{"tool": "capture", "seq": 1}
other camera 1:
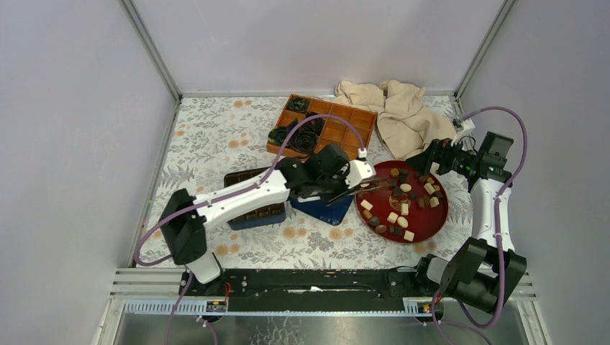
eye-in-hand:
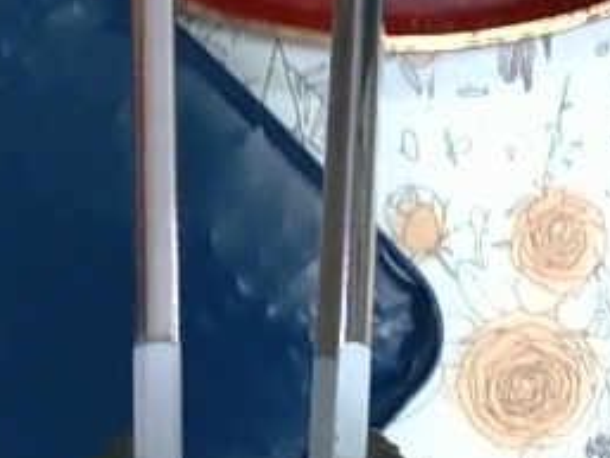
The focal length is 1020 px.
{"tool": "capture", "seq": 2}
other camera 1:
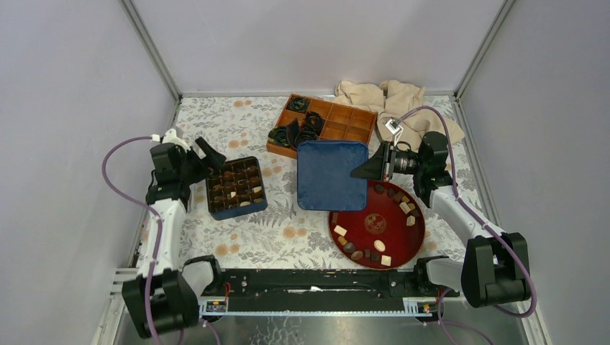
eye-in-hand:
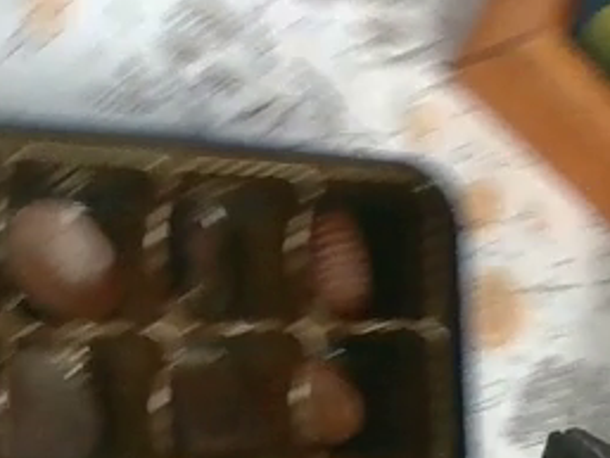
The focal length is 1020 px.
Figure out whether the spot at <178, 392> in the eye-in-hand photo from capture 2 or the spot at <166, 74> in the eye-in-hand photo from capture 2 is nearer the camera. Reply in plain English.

The spot at <178, 392> in the eye-in-hand photo from capture 2 is closer to the camera.

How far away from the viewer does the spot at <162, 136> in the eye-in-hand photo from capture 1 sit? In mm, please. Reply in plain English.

About 121 millimetres from the camera.

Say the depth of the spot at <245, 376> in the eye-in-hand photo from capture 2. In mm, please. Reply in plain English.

About 279 millimetres.

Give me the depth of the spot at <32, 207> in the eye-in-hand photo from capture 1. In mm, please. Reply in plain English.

Depth: 293 millimetres.

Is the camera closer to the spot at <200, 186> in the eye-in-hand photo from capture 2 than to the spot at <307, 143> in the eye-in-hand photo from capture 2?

yes

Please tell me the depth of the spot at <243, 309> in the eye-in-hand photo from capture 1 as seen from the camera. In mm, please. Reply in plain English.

The camera is 291 millimetres from the spot at <243, 309> in the eye-in-hand photo from capture 1.

